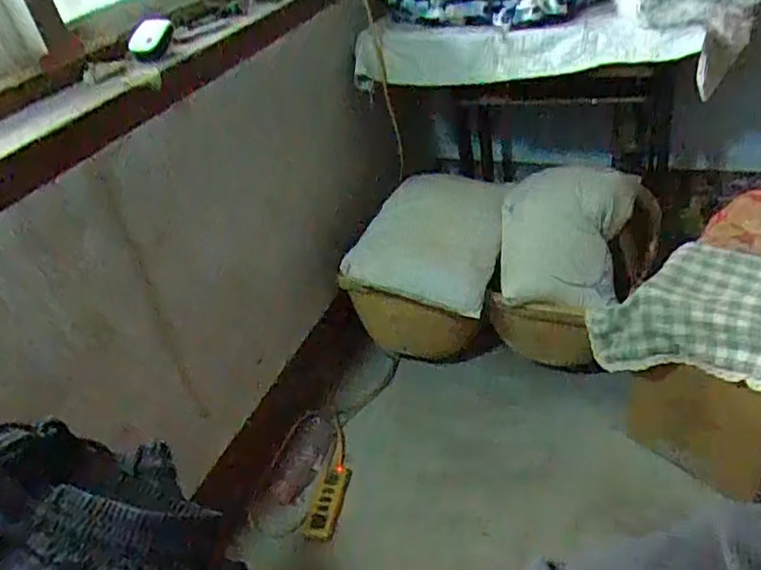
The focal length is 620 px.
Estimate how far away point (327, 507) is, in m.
1.338
